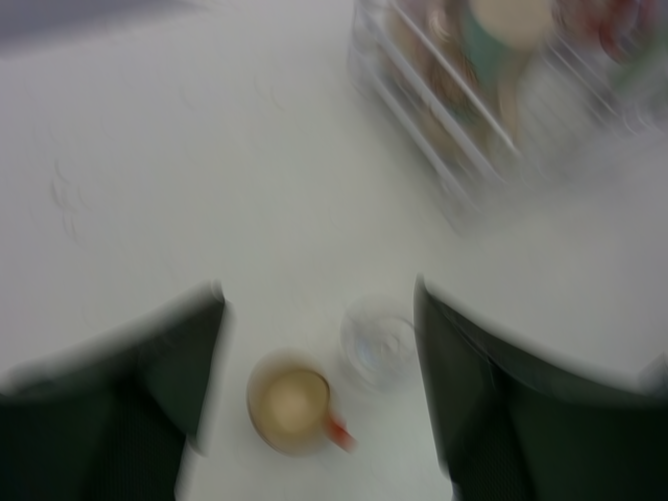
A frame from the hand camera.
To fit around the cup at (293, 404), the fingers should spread 62 mm.
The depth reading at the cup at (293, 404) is 316 mm.
